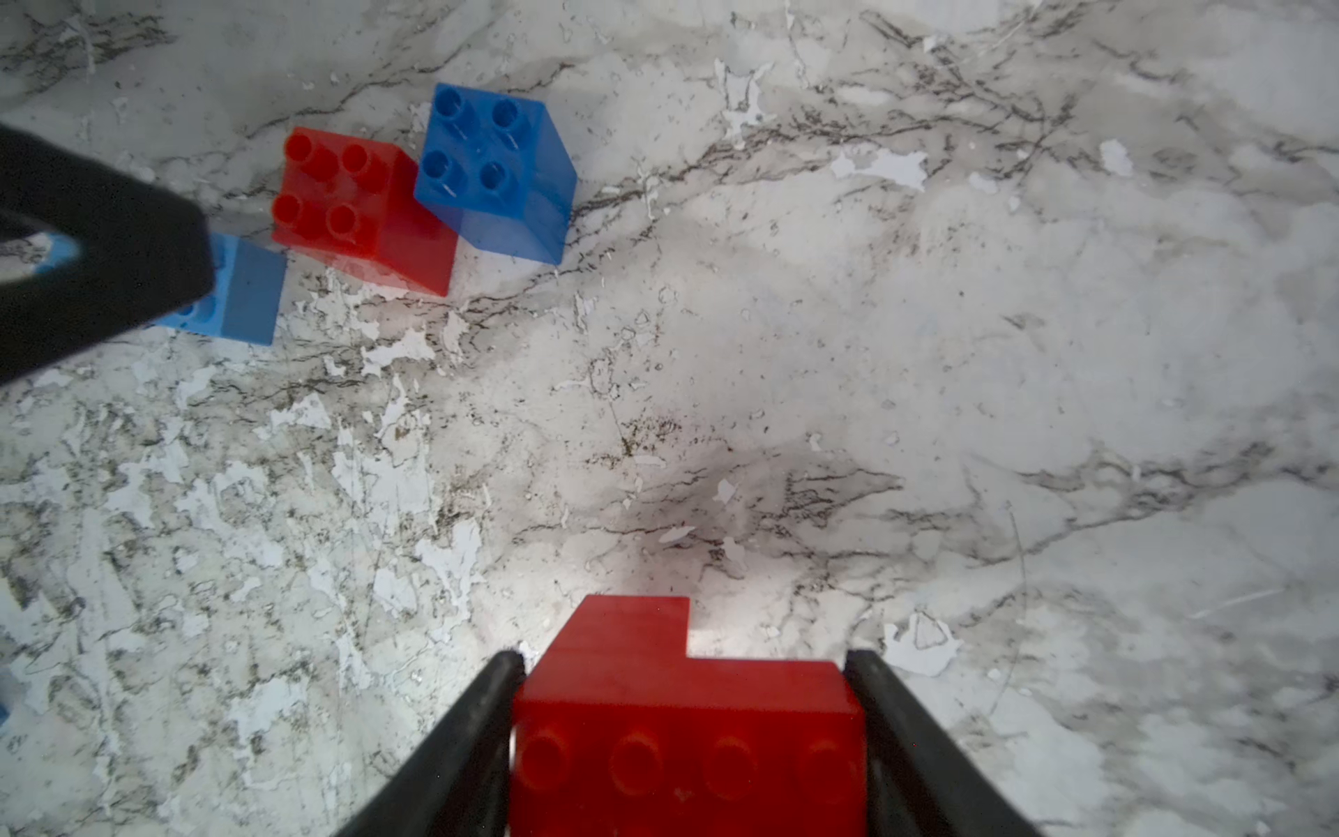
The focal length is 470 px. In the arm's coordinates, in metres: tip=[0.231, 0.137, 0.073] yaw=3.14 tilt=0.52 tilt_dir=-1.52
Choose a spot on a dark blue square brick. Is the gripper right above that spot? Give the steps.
Dark blue square brick: at (495, 184)
Where the gripper would land: (676, 684)
Offset right in the image ~ -0.052 m
Offset up in the image ~ 0.114 m
Image right, in the arm's axes = (cos(yaw), sin(yaw)) = (cos(3.14), sin(3.14)) = (-1.000, 0.002)
Image up, in the arm's axes = (-sin(yaw), cos(yaw)) = (-0.002, -1.000)
Move = offset right * image right + offset up * image up = -0.052 * (-1.000, 0.002) + 0.114 * (-0.002, -1.000) = (0.052, -0.114) m
New position = tip + move = (0.231, 0.137) + (0.052, -0.114) = (0.283, 0.023) m
Length of the move = sqrt(0.052**2 + (-0.114)**2) = 0.125 m
Lined up (within 0.02 m)? 0.125 >= 0.02, so no
